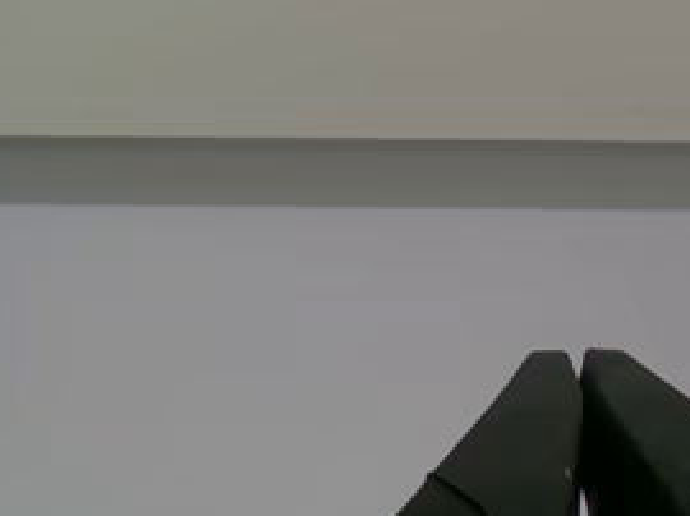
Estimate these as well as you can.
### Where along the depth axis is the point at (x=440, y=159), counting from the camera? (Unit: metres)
0.426 m.

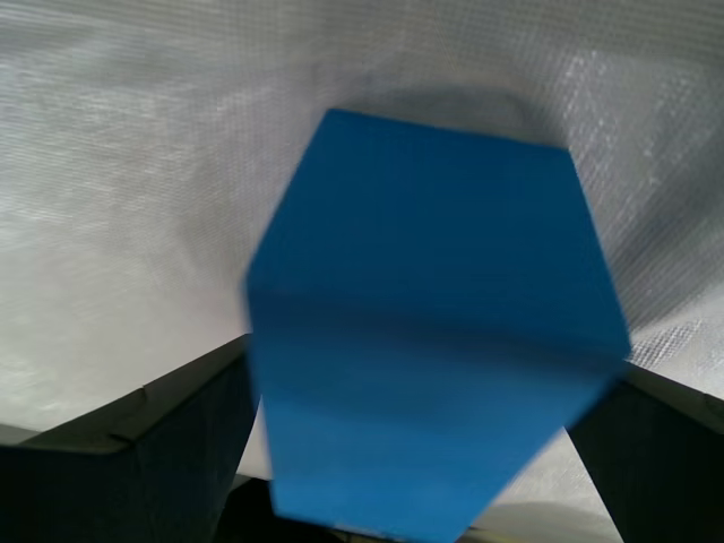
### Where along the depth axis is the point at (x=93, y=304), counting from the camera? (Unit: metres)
0.123 m.

